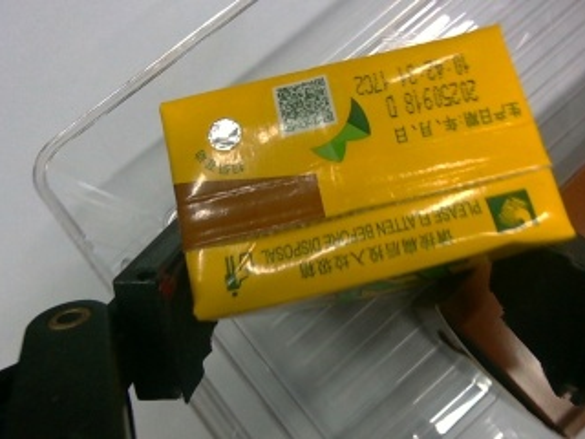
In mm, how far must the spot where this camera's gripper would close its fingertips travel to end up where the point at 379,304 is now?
69

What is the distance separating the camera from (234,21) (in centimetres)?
21.2

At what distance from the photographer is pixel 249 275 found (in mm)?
69

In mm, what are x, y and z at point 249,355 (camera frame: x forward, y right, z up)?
(174, -18, -59)

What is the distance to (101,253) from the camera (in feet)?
0.640

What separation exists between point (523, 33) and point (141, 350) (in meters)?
0.215

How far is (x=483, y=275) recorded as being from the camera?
110 millimetres

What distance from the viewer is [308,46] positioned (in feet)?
0.665

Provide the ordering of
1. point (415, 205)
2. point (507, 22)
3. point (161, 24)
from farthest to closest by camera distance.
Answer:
point (161, 24) → point (507, 22) → point (415, 205)

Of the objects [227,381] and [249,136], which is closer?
[249,136]

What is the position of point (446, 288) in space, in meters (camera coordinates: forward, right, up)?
(0.115, 0.046, -0.020)

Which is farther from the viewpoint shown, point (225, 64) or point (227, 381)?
point (225, 64)

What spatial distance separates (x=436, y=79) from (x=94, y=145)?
188mm

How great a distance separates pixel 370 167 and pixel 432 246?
0.018m

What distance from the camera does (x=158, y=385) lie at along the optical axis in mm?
75

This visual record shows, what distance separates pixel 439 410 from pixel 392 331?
0.036 meters

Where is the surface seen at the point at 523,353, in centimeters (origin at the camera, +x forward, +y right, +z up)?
(10.3, 6.3, -3.7)

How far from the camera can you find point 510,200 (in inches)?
2.58

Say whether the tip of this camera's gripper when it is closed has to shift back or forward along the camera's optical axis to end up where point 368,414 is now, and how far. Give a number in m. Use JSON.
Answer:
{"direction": "forward", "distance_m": 0.051}

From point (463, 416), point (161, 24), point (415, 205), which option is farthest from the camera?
point (161, 24)

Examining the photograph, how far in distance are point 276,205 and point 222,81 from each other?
0.155 m

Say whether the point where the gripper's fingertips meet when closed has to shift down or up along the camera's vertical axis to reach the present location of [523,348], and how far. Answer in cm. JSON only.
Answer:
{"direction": "down", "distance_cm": 2.9}

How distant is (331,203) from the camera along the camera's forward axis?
0.068 metres

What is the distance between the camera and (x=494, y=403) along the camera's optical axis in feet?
0.510

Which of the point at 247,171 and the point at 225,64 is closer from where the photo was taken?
the point at 247,171

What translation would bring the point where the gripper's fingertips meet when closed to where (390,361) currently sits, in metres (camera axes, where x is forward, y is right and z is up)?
(0.054, 0.022, -0.054)

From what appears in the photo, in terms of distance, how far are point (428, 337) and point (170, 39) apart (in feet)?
0.646
